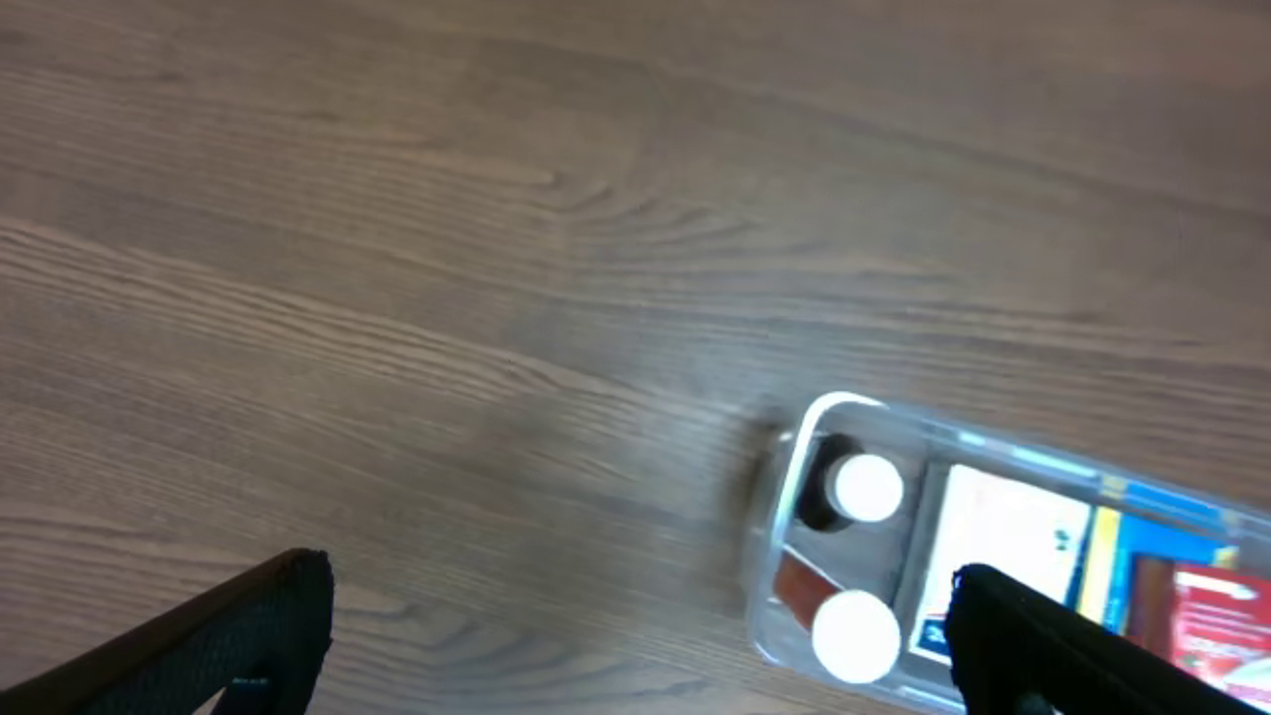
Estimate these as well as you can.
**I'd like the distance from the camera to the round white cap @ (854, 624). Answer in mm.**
Around 254 millimetres.

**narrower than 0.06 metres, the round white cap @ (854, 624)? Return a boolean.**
True

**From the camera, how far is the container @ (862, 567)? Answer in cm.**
39.5 centimetres.

